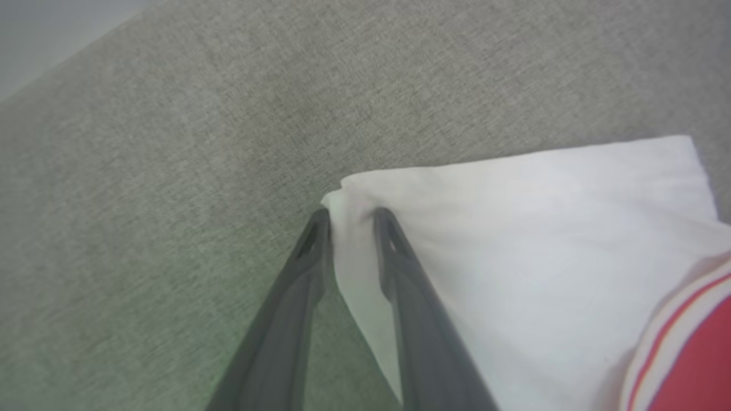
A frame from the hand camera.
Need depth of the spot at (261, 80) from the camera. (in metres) Approximately 0.087 meters.
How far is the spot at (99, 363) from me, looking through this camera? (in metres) Approximately 0.082 meters.
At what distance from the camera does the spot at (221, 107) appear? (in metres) Approximately 0.086 meters.
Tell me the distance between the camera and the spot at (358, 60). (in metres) Approximately 0.089 meters.
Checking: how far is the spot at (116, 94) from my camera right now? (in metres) Approximately 0.085 meters.
